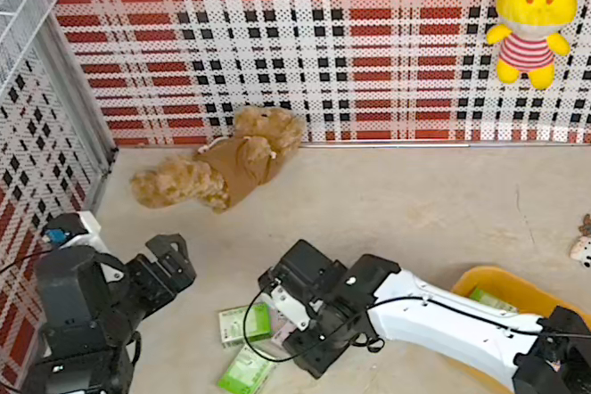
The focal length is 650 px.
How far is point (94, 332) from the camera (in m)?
0.613
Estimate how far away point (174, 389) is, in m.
0.936
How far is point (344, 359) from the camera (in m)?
0.968
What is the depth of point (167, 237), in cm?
77.1
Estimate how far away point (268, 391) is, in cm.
93.3
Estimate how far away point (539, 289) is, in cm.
96.9
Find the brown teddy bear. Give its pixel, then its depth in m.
(261, 140), 1.069 m
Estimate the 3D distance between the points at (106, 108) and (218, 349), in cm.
53.8
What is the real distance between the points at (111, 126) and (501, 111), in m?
0.747
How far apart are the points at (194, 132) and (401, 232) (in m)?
0.470
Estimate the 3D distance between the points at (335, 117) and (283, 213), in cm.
23.0
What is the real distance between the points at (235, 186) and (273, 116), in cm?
15.4
